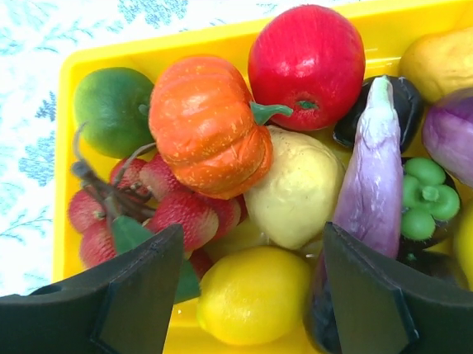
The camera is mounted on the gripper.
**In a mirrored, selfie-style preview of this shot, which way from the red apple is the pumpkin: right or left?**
right

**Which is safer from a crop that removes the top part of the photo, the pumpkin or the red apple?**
the pumpkin

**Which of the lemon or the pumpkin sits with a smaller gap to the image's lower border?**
the lemon

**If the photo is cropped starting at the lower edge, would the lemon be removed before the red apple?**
yes

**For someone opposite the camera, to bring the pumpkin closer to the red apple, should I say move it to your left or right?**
left

